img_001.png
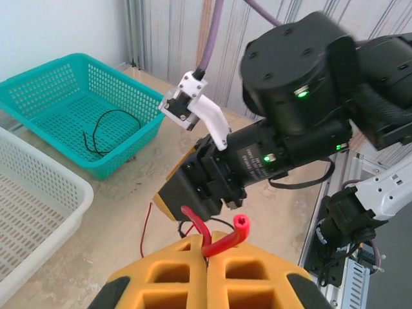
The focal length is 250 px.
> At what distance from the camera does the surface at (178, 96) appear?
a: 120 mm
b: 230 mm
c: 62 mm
b
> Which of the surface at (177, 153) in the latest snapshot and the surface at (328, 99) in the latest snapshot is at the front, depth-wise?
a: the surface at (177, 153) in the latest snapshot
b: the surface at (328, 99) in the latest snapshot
b
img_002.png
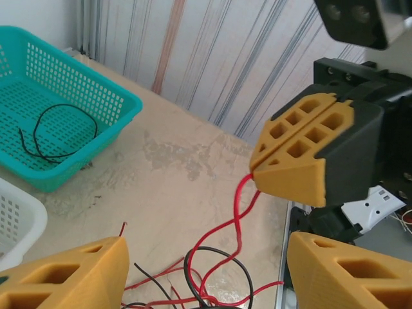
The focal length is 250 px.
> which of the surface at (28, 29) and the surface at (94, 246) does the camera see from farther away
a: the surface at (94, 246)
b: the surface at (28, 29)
b
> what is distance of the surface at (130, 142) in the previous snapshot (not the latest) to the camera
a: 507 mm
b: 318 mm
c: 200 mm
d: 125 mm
a
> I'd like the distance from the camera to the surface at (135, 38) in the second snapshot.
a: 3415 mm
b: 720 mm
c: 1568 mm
b
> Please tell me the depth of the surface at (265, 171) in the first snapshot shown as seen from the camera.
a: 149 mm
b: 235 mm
b
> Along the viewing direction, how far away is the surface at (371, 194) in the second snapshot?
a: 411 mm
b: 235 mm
a
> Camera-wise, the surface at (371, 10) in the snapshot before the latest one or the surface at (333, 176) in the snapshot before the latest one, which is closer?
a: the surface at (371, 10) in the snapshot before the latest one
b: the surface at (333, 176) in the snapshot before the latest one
a
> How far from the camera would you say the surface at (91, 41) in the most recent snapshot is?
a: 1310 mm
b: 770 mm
b
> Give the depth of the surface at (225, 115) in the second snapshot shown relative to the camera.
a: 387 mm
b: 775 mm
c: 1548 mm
b
